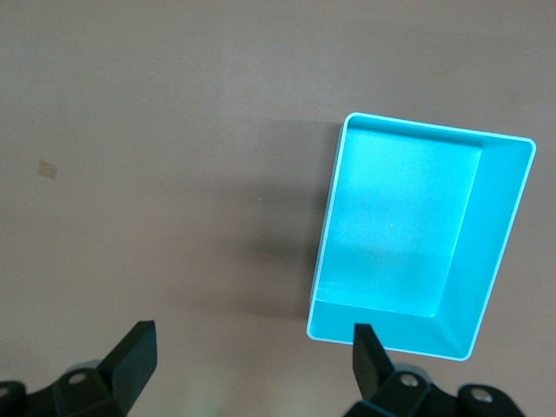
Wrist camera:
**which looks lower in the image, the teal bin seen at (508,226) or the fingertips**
the fingertips

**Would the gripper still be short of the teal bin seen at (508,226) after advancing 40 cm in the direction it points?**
no

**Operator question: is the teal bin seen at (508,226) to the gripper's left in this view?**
no

